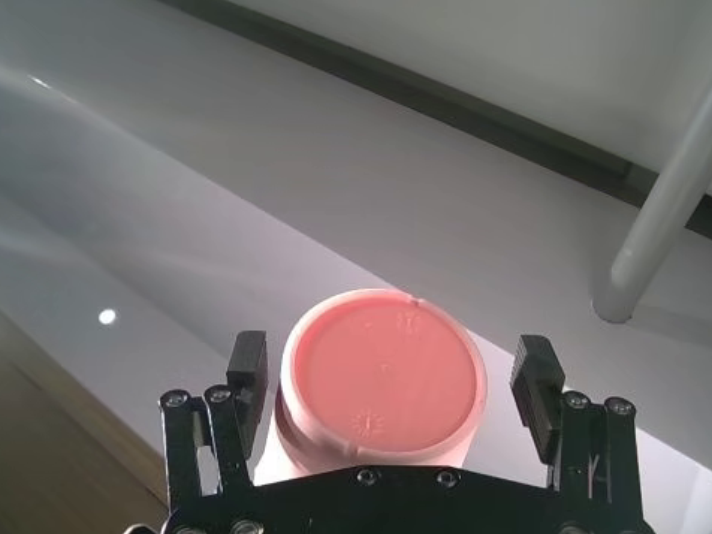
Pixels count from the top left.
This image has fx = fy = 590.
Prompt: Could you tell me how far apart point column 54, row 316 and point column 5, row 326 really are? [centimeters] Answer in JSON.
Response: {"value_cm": 12.7}

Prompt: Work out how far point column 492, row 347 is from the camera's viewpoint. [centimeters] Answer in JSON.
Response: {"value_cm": 69.5}

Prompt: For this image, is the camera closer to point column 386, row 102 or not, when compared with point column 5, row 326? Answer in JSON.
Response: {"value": true}

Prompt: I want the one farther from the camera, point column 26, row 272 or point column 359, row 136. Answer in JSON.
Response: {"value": "point column 26, row 272"}

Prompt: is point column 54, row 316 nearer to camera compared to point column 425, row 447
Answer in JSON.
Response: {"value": false}

